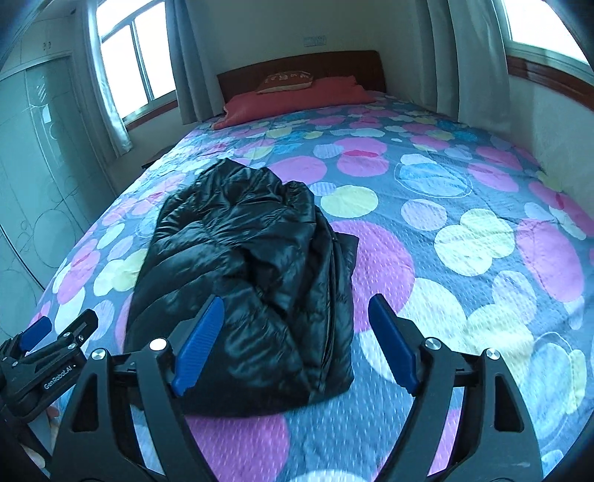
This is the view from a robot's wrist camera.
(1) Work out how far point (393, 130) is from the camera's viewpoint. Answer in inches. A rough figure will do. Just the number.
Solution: 25
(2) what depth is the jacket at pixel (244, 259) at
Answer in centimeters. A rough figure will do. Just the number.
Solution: 16
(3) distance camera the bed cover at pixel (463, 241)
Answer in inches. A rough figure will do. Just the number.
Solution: 10
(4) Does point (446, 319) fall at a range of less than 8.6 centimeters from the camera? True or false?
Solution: False.
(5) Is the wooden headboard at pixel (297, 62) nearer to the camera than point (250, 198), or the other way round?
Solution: point (250, 198)
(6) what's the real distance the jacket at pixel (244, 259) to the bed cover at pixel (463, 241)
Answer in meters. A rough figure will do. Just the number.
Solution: 0.29
